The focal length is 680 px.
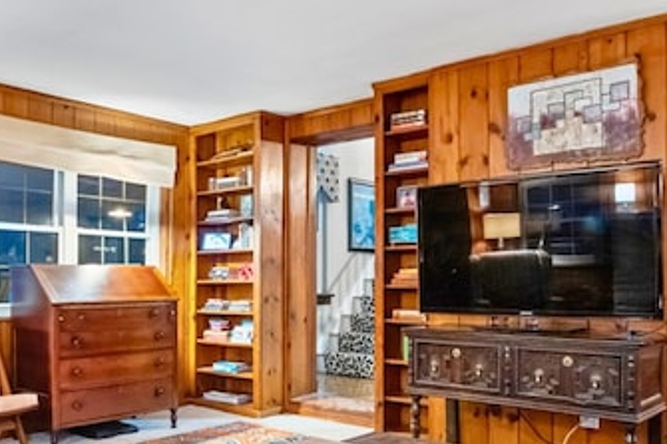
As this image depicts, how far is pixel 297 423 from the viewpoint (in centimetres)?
500

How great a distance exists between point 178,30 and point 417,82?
1.63 meters

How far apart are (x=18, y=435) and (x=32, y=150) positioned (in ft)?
6.45

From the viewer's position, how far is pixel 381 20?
3570mm

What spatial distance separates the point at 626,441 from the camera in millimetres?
3196

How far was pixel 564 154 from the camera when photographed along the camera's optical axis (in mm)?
3866

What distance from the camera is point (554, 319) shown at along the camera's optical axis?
12.4 feet

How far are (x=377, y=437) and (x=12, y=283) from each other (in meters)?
2.75

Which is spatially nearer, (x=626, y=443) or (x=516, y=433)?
(x=626, y=443)

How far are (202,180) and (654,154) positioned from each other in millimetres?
3423

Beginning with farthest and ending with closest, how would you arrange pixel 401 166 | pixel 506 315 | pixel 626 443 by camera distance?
pixel 401 166 → pixel 506 315 → pixel 626 443

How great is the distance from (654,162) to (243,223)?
3.02 m

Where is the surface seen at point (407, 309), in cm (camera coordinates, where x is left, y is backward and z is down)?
(-49, -476, 61)

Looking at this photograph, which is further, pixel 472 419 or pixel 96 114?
pixel 96 114

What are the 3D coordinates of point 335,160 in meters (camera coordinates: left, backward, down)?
(0.00, -7.63, -0.66)

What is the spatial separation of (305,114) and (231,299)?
1631mm

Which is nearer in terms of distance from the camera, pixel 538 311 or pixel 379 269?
pixel 538 311

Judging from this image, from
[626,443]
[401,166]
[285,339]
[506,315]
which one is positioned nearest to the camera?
[626,443]

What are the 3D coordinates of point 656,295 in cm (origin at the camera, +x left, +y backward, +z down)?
(-149, -340, 36)

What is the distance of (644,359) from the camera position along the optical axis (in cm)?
325

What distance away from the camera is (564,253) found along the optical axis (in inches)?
143

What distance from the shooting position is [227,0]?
3203 mm

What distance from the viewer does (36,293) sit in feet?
13.4
